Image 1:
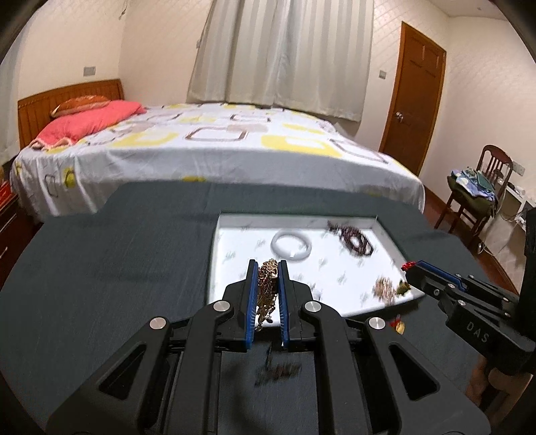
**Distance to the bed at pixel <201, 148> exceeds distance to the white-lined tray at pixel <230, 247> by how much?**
Depth difference is 22.8 cm.

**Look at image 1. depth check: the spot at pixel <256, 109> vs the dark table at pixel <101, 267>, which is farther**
That would be the spot at pixel <256, 109>.

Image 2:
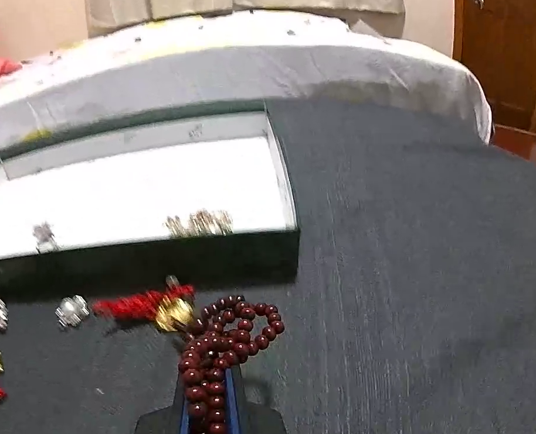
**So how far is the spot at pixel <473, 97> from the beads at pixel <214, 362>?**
Roughly 66.6 cm.

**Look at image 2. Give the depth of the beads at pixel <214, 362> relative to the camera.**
The depth is 11.4 cm.

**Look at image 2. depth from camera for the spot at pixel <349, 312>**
I'd estimate 19.1 cm.

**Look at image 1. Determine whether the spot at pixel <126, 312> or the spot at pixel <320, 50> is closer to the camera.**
It looks like the spot at pixel <126, 312> is nearer.

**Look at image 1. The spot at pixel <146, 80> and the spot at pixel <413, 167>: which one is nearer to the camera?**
Going with the spot at pixel <146, 80>.

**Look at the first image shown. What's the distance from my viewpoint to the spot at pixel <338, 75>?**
Its depth is about 151.8 cm.

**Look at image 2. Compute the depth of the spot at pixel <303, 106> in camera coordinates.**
I'd estimate 51.7 cm.

